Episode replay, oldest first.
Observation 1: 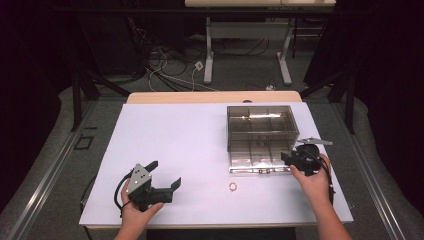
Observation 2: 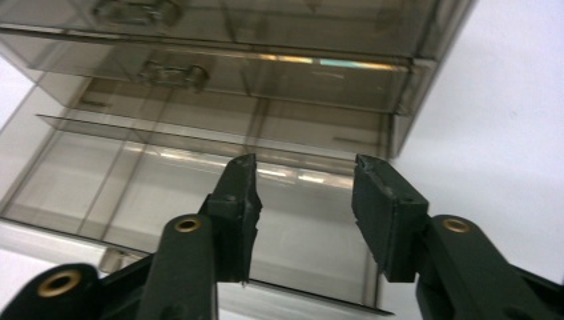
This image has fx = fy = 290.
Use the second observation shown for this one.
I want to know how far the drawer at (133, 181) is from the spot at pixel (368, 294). 5.8 in
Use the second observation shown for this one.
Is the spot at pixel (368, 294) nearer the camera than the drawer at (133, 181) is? yes
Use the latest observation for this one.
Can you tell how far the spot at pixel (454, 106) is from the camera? 7.0 in
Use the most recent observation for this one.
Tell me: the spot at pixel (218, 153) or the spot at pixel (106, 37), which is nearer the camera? the spot at pixel (106, 37)
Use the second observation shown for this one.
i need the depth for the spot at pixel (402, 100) 5.0 in
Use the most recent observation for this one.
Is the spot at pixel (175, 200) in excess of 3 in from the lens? yes
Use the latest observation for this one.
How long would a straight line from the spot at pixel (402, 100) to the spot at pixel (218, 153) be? 4.3 in
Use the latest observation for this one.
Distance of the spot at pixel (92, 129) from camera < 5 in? no
